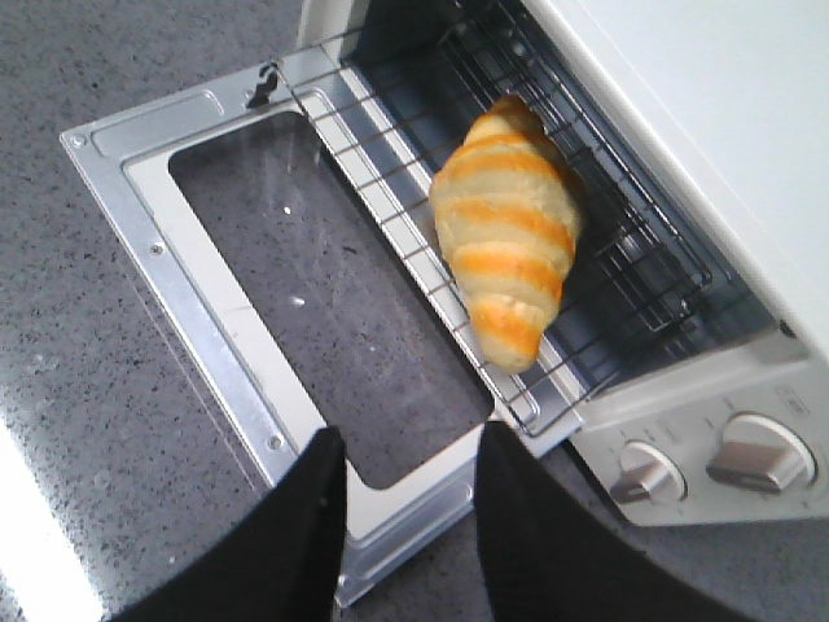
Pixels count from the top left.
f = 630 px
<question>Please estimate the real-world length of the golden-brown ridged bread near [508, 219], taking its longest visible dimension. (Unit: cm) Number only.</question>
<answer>11.0</answer>
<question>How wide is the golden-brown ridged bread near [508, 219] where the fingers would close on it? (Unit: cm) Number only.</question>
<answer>6.9</answer>
